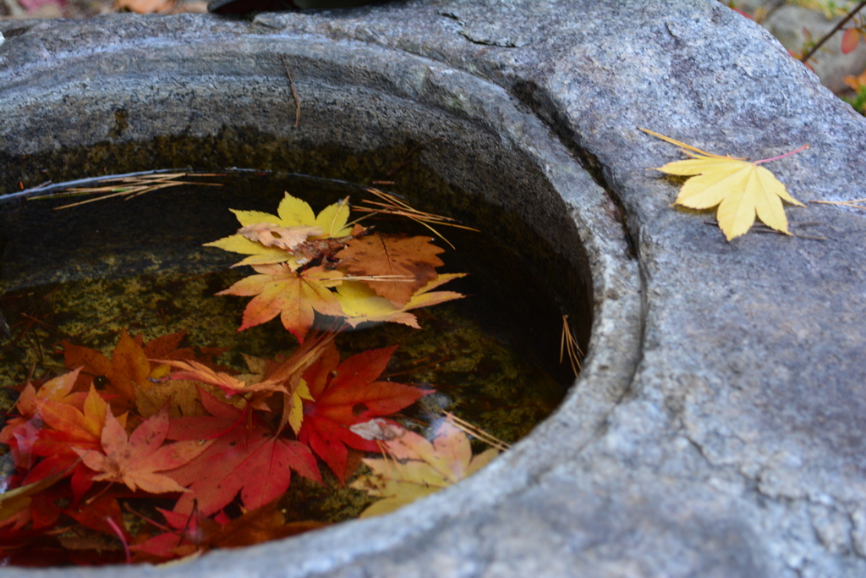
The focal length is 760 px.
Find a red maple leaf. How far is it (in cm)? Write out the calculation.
Location: (236, 459)
Edge pixels: (168, 435), (317, 470)
Size in the image = √((317 - 168)² + (470 - 435)²) = 153 px
Physical size ≈ 6.9 cm
Distance = focal length × physical size / size in the image = 760 × 6.9 / 153 = 34.3 cm
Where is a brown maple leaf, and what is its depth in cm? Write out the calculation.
Location: (140, 454)
Edge pixels: (76, 453), (201, 453)
Size in the image = 201 - 76 = 125 px
Physical size ≈ 5.6 cm
Distance = focal length × physical size / size in the image = 760 × 5.6 / 125 = 34.0 cm
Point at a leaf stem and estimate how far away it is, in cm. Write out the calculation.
Location: (781, 155)
Edge pixels: (753, 164), (808, 146)
Size in the image = √((808 - 753)² + (164 - 146)²) = 58 px
Physical size ≈ 3.0 cm
Distance = focal length × physical size / size in the image = 760 × 3.0 / 58 = 39.3 cm
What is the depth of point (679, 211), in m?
0.36
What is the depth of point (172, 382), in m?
0.38
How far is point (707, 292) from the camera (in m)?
0.32
